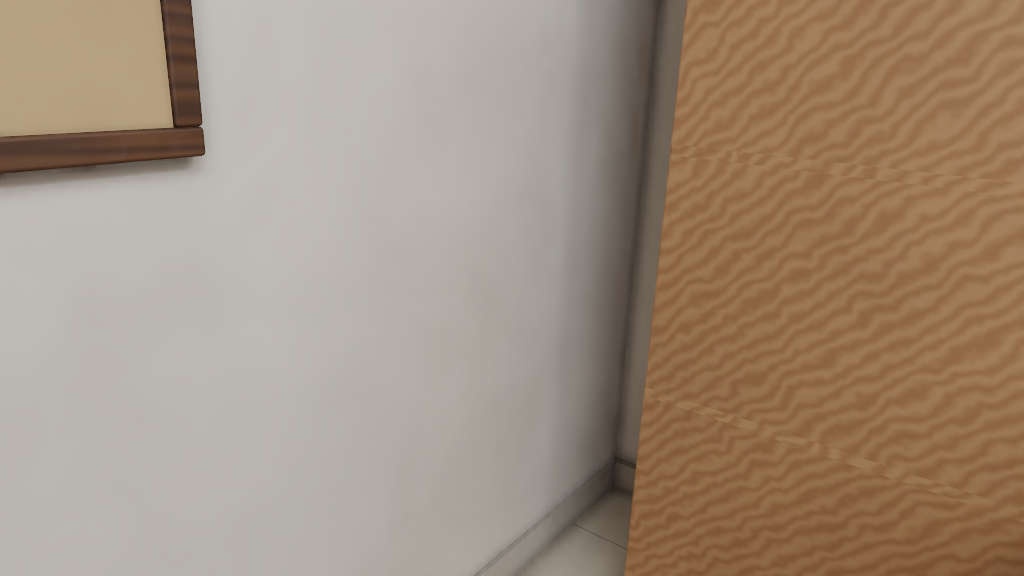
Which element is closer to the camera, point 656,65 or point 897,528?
point 897,528

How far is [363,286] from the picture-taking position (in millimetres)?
1144

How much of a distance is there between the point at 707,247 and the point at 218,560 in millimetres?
969

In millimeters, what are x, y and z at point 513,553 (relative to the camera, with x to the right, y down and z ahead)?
(4, 644, 1715)

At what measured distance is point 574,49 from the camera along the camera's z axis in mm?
1480

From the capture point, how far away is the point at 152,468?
0.915 metres

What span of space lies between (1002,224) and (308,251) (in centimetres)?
102.1

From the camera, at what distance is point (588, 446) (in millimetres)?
1959

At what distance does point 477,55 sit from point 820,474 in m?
0.976

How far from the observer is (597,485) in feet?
6.656

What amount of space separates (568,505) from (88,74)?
60.62 inches

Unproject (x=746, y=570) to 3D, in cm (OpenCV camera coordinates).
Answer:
(47.4, 57.1, 142.9)

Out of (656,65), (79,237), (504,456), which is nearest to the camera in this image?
(79,237)

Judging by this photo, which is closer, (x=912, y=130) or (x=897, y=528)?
(x=912, y=130)

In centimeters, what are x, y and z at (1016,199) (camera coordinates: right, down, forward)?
(73.0, -12.8, 102.3)

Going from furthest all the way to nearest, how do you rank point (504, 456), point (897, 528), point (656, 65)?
point (656, 65), point (504, 456), point (897, 528)

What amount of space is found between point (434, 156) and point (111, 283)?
55.7 cm

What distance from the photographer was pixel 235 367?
38.70 inches

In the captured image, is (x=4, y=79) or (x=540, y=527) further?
(x=540, y=527)

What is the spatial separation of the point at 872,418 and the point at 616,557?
33.43 inches

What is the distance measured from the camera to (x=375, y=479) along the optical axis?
127.1cm

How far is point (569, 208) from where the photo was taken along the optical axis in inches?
63.09

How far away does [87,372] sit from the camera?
2.699 ft
